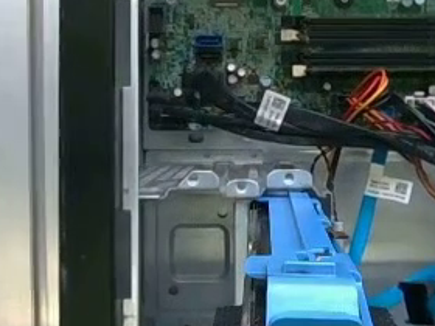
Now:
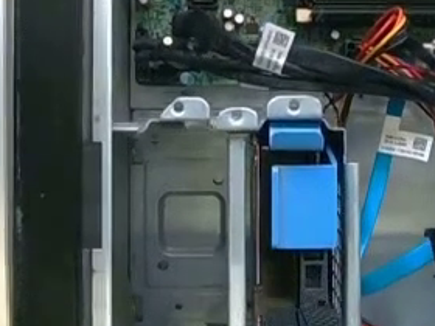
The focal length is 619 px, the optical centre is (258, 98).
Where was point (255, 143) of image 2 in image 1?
[257, 210]
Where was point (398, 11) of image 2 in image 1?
[382, 73]
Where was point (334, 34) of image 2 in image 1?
[326, 86]
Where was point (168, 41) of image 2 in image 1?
[178, 92]
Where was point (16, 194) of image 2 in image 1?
[61, 254]
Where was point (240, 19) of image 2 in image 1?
[242, 72]
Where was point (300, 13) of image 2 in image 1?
[296, 69]
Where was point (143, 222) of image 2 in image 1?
[155, 252]
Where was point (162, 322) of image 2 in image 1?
out of view
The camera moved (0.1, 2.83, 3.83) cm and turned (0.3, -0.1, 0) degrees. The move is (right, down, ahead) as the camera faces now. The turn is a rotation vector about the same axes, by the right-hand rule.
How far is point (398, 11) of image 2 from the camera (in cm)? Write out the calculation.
In image 1: (382, 73)
Lens distortion: small
With the camera's turn undone = (382, 73) rotated by (-0.3, 0.1, 0) degrees = (383, 76)
Disparity in y = 76 − 11 = 65 px
Pixels from centre = 76 − 98 = -22 px
Depth = (focal length × move down − pixels from centre × move ahead) ÷ disparity = (619 × 2.83 − (-22) × 3.83) ÷ 65 = (1751.77 − (-84.26)) ÷ 65 = 1836.03 ÷ 65 = 28.2 cm
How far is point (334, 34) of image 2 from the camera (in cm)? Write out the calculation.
In image 1: (326, 86)
Lens distortion: small
With the camera's turn undone = (326, 86) rotated by (-0.3, 0.1, 0) degrees = (327, 89)
Disparity in y = 89 − 34 = 55 px
Pixels from centre = 89 − 98 = -9 px
Depth = (focal length × move down − pixels from centre × move ahead) ÷ disparity = (619 × 2.83 − (-9) × 3.83) ÷ 55 = (1751.77 − (-34.47)) ÷ 55 = 1786.24 ÷ 55 = 32.5 cm
